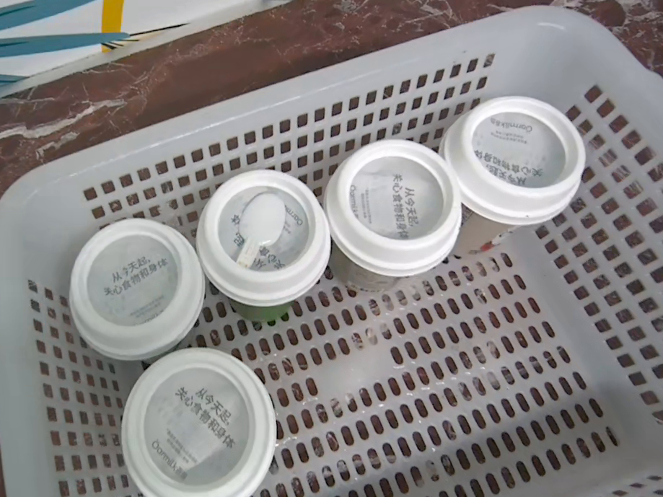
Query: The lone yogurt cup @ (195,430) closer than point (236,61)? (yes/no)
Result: yes
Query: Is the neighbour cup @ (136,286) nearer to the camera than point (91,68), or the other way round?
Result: neighbour cup @ (136,286)
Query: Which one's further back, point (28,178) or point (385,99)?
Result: point (385,99)
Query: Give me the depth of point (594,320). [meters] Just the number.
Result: 0.341
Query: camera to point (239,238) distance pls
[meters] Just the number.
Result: 0.253
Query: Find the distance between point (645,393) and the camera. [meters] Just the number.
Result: 0.327
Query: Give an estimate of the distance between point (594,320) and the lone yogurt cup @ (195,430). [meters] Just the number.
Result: 0.250
